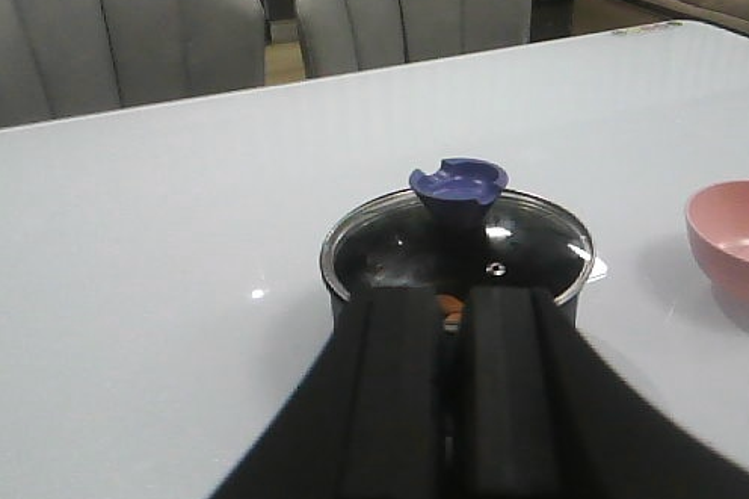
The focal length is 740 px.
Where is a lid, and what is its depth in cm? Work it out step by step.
Position in the image: (529, 244)
Edge pixels: (324, 243), (592, 249)
Span in the image = sqrt((592 - 324)^2 + (249 - 243)^2) = 268 px
True span: about 17.0 cm
Depth = focal length * true span / span in the image = 740 * 17.0 / 268 = 46.9 cm
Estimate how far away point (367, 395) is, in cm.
8.7
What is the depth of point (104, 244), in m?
0.631
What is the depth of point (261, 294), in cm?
56.8
